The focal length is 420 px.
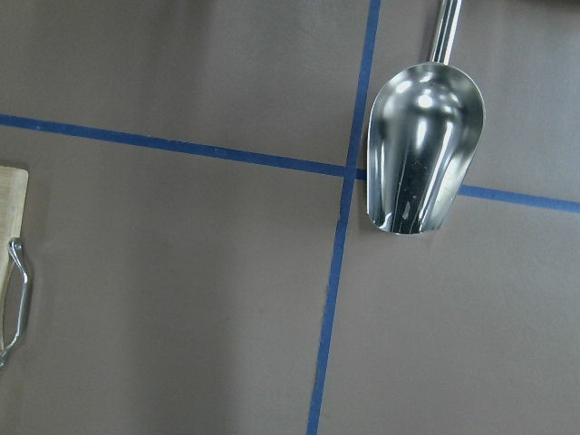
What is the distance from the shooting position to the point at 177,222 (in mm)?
386

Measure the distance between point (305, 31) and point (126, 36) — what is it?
0.165m

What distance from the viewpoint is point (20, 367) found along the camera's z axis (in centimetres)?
37.9

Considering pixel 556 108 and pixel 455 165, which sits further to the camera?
pixel 556 108

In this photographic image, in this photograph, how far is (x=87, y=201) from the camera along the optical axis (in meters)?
0.381

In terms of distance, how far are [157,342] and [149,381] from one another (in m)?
0.037

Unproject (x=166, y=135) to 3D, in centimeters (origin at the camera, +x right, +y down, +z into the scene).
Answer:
(-11.4, -7.4, 38.5)

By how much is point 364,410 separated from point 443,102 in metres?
0.290

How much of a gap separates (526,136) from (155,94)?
35.3cm

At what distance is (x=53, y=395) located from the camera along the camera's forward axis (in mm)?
381

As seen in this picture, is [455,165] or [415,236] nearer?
[455,165]

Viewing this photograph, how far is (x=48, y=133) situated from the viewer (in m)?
0.379

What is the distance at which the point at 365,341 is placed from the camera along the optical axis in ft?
1.296

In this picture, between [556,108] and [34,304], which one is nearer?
[34,304]

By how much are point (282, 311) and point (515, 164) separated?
0.264m

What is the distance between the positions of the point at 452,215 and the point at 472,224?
0.84 inches

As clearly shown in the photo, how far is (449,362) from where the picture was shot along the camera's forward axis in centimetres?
39.9

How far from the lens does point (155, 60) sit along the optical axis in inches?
15.13

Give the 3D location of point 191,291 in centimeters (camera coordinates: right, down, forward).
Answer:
(-9.1, 7.0, 38.7)

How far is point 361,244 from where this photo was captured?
394 millimetres

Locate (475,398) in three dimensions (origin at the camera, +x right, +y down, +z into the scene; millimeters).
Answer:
(178, 175, 401)
